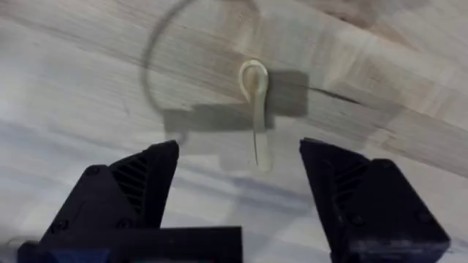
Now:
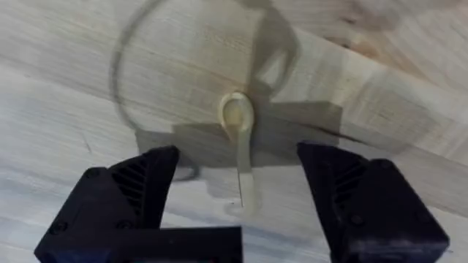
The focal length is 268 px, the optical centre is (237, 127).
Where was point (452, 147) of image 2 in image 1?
[434, 107]
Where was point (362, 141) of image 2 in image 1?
[358, 102]
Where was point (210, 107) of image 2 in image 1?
[231, 73]
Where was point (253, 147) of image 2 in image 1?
[266, 109]
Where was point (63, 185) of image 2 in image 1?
[103, 146]
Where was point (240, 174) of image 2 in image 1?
[255, 133]
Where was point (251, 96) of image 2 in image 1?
[266, 63]
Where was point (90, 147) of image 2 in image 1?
[129, 111]
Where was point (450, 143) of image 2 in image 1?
[433, 103]
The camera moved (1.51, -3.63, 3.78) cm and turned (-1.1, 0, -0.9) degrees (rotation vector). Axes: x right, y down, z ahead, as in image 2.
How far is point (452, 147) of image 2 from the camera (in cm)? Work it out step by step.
Match in image 1: (434, 107)
Lens distortion: small
Without the rotation = (434, 107) rotated by (1.1, 0, 0.9) degrees = (435, 105)
Shift in y = 105 − 147 = -42 px
Pixels from centre = 105 − 127 = -22 px
Depth = (focal length × move down − pixels from centre × move ahead) / shift = (268 × (-3.63) − (-22) × 3.78) / (-42) = (-972.84 − (-83.16)) / (-42) = -889.68 / (-42) = 21.2 cm
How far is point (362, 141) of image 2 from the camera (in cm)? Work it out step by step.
Match in image 1: (358, 102)
Lens distortion: small
Without the rotation = (358, 102) rotated by (1.1, 0, 0.9) degrees = (359, 99)
Shift in y = 99 − 141 = -42 px
Pixels from centre = 99 − 127 = -28 px
Depth = (focal length × move down − pixels from centre × move ahead) / shift = (268 × (-3.63) − (-28) × 3.78) / (-42) = (-972.84 − (-105.84)) / (-42) = -867 / (-42) = 20.6 cm
